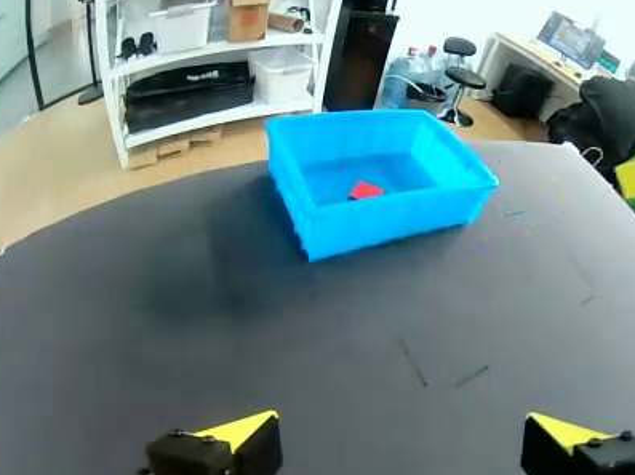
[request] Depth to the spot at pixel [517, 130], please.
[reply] Around 2336 mm.
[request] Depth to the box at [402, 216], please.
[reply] Around 329 mm.
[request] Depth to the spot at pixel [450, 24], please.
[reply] Around 1959 mm.
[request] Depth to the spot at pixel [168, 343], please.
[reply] Around 267 mm.
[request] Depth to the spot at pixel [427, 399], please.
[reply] Around 242 mm.
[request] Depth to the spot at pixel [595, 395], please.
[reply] Around 234 mm.
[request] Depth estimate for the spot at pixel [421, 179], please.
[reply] It's about 438 mm away.
